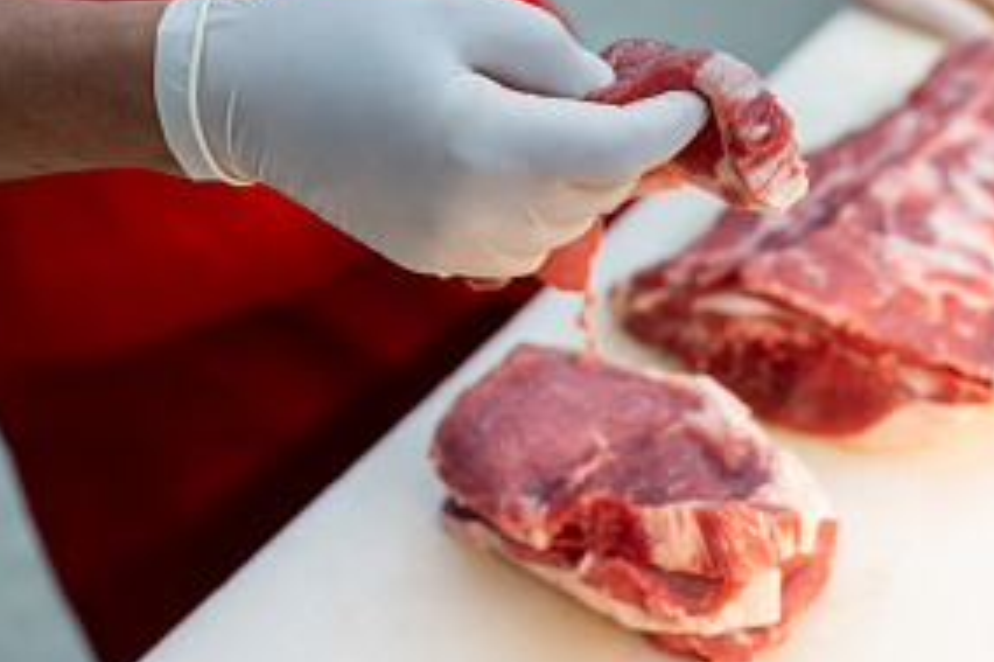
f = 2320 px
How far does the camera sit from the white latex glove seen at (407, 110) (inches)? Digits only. 31.2
